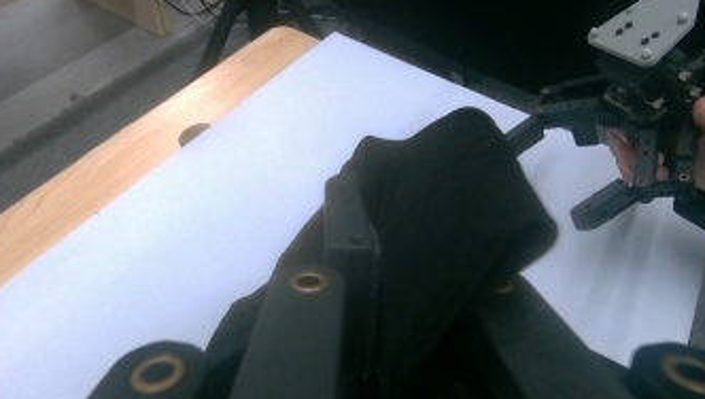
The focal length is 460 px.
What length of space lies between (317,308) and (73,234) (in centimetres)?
43.9

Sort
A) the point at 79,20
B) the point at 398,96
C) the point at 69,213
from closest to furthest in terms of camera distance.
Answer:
1. the point at 69,213
2. the point at 398,96
3. the point at 79,20

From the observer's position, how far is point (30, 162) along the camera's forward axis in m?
1.246

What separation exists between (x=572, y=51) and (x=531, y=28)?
0.114 meters

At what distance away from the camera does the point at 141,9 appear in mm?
1596

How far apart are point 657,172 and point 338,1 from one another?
4.687 ft

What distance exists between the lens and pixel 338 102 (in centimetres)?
55.8

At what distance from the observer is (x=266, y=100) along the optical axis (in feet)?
1.810

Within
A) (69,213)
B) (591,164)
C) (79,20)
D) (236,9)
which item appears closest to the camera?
(69,213)

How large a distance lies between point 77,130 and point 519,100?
131.4cm

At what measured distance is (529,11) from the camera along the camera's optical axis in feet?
3.779

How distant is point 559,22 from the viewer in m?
1.123

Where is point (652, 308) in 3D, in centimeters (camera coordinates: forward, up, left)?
(41.2, -9.3, -25.7)

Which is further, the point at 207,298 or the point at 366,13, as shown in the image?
the point at 366,13

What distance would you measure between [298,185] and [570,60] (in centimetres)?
98.0

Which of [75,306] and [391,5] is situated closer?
[75,306]

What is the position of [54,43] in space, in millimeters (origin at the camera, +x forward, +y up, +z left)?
(1578, 568, 1086)

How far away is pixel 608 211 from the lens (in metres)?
0.312

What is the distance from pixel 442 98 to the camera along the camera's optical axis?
0.574m

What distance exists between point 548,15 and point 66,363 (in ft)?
3.937

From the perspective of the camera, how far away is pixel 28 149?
4.170ft

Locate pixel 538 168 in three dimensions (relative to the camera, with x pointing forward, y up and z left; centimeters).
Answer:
(51.0, 3.4, -20.1)

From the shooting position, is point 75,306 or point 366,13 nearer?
point 75,306
